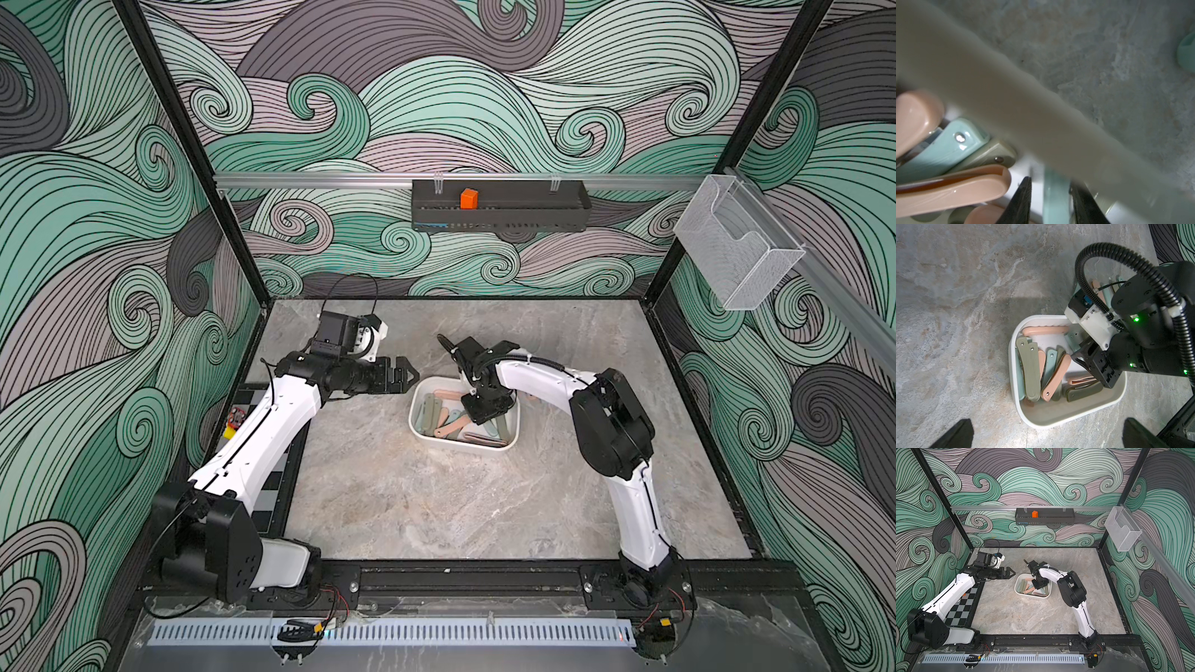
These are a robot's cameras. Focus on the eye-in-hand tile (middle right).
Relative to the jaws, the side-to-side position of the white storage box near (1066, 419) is 3.4 cm to the right.
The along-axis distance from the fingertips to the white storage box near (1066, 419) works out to 10.4 cm.
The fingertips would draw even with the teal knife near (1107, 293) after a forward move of 36.4 cm.
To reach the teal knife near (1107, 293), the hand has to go right.
